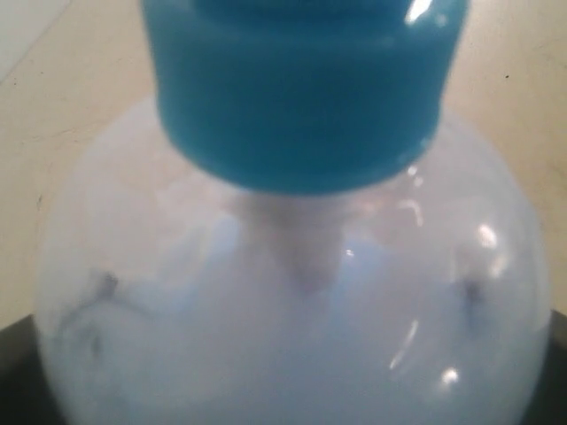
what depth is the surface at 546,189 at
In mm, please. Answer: Looks like 280 millimetres.
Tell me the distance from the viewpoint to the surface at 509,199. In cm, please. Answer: That's 28.0 centimetres.
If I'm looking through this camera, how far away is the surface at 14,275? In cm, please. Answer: Close to 28.3 centimetres.
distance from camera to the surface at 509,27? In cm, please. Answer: About 38.1 centimetres.
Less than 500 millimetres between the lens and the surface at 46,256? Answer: Yes.
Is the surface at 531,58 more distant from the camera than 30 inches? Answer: No.
